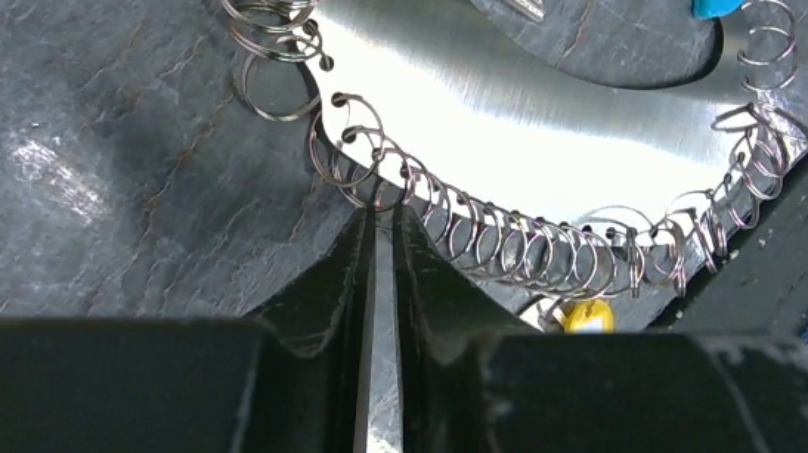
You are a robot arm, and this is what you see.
- gripper lateral delta to the curved steel sheet at 500,108: right: 3.4 cm
- remaining stroke from fingertips to the curved steel sheet at 500,108: 3.6 cm
